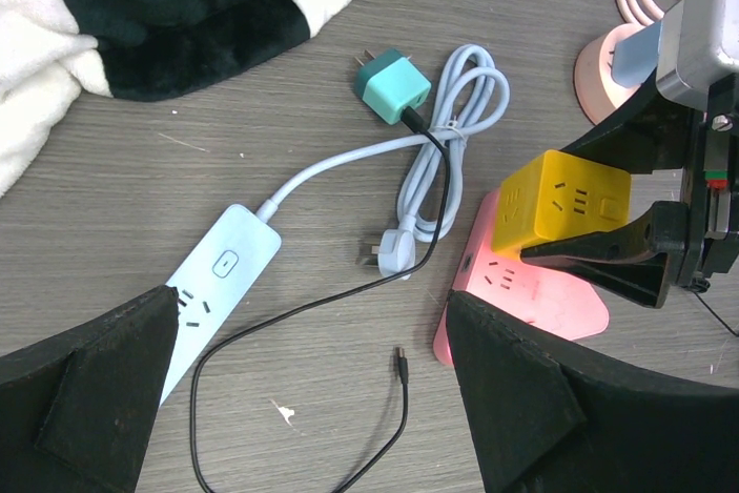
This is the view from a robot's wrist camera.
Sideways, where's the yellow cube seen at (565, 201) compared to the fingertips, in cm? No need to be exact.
right 15
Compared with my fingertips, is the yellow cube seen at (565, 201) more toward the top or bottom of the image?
top
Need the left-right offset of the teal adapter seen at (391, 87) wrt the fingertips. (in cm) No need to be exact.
right 6
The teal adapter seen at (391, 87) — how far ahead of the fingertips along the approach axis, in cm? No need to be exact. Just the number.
22
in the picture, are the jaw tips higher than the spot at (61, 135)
no
